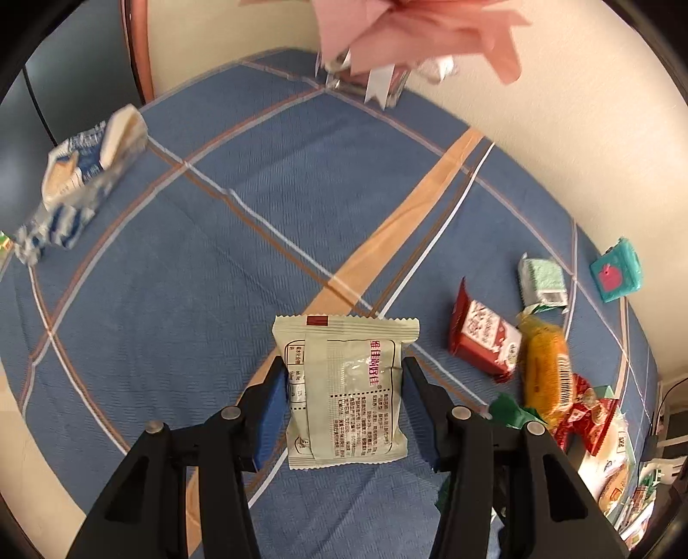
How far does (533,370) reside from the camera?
180 millimetres

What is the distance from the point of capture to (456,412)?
74 mm

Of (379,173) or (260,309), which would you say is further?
(379,173)

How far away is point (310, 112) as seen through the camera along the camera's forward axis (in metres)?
0.261

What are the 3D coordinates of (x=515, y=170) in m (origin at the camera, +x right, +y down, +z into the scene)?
(0.268, -0.193, 0.312)

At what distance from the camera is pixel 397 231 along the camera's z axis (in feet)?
0.717

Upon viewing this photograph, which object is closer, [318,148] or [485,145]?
[318,148]

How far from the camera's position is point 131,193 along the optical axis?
0.601 ft

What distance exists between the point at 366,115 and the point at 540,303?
0.296 meters

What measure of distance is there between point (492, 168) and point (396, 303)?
266 mm

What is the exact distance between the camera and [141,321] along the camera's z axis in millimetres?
152

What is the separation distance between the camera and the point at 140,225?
0.574 feet

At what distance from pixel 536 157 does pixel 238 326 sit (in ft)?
1.668

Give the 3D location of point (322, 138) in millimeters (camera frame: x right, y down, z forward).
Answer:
(-22, -167, 245)

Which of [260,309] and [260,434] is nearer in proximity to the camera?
[260,434]

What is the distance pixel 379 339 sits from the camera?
4.49 inches

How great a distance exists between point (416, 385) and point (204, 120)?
0.338 metres
